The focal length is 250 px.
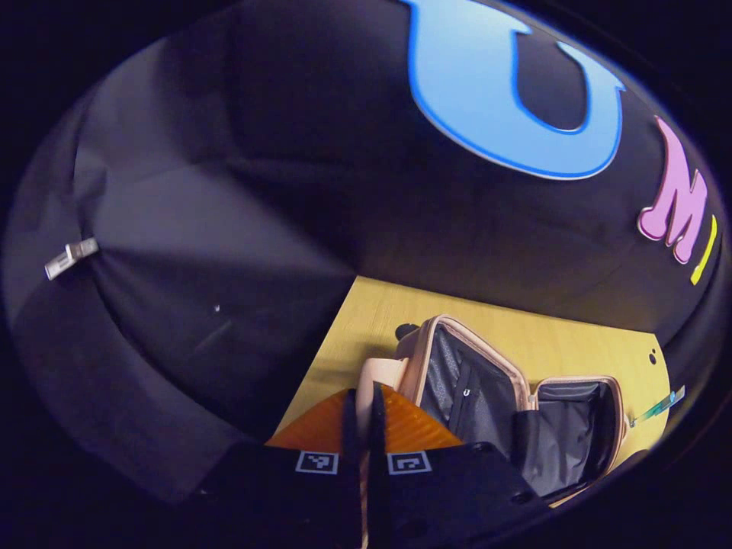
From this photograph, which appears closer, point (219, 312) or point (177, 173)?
point (177, 173)

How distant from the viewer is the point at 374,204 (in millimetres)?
341

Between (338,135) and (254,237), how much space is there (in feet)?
0.803

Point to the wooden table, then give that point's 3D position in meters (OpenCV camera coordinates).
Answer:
(564, 346), at (0.458, 0.185, 0.401)

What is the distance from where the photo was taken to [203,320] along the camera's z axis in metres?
0.389

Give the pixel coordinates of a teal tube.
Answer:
(656,408)

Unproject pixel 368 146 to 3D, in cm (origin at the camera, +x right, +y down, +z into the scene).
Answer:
(0.4, -17.8, 26.1)

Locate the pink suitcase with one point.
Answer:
[427,339]

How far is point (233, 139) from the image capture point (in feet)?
0.871

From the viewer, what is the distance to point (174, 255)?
0.307 m

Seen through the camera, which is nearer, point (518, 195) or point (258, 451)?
point (258, 451)

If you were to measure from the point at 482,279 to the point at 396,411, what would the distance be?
38.3 cm

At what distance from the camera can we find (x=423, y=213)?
0.335 meters

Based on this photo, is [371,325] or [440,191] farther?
[371,325]

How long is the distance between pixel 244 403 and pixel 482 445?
0.624 meters

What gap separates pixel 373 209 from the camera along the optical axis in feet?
1.144

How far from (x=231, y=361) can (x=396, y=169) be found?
52.9 centimetres

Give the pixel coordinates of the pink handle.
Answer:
[372, 375]

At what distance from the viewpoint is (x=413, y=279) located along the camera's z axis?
475mm

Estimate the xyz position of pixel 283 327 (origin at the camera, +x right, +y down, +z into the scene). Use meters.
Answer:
(-0.190, 0.138, 0.526)

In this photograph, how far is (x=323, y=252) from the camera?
46.4 cm
